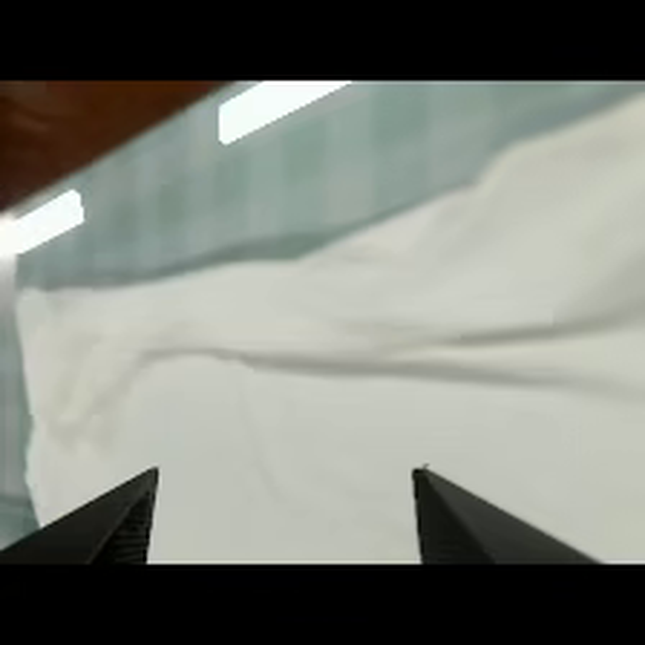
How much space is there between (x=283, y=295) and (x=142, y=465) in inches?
8.98

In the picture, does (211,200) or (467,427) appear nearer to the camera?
(467,427)

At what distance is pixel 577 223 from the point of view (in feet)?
1.00

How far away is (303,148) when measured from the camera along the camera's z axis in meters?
0.44

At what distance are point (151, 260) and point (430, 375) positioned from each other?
0.30m

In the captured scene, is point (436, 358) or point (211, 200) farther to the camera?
point (211, 200)

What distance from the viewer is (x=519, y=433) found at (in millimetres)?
323

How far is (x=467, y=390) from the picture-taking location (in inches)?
13.50

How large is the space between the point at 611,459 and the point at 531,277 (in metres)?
0.09

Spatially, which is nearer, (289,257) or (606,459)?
(606,459)

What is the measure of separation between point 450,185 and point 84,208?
0.42m

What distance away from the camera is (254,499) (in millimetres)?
472

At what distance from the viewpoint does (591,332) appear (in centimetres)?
29.7

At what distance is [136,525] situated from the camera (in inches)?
6.80

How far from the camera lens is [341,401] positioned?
406 millimetres

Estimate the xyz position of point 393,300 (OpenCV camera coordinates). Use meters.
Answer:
(0.064, -0.033, 0.375)

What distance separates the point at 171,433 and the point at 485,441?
0.28 metres

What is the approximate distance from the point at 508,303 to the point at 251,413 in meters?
0.21

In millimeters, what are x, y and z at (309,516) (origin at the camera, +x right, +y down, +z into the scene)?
(19, 104, 432)

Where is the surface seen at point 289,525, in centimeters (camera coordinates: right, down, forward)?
(0.6, 11.3, 44.7)

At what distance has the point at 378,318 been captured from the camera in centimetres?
38.2
